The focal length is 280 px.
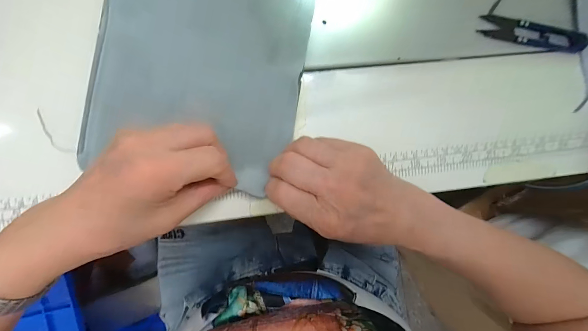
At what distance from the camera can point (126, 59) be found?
21.9 centimetres

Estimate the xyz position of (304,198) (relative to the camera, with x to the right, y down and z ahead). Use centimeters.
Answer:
(0.8, 2.3, 19.1)

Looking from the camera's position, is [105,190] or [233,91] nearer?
[105,190]

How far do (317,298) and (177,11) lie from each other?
0.977 feet

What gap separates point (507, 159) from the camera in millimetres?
266

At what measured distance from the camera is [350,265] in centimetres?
38.8

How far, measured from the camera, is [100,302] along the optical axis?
2.664 feet

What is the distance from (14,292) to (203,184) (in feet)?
0.397

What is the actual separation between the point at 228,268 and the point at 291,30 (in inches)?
11.78

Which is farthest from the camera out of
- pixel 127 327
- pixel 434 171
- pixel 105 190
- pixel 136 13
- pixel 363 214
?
pixel 127 327

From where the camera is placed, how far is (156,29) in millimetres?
220

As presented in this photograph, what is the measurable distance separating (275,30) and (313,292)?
0.261m

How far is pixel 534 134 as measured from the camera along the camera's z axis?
27.0cm

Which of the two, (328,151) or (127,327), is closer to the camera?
(328,151)

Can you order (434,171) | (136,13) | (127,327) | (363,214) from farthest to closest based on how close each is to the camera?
(127,327) > (434,171) > (136,13) > (363,214)

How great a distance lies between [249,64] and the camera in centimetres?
22.7

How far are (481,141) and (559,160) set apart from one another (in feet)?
0.274

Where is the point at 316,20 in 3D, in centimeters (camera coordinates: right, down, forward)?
(2.0, -12.6, 24.2)

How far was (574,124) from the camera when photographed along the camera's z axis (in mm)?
270

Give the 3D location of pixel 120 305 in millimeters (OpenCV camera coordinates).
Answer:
(-527, 423, 840)

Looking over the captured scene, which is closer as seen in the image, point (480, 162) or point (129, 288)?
point (480, 162)

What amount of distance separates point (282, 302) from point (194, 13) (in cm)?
27.0

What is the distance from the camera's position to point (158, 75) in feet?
0.733
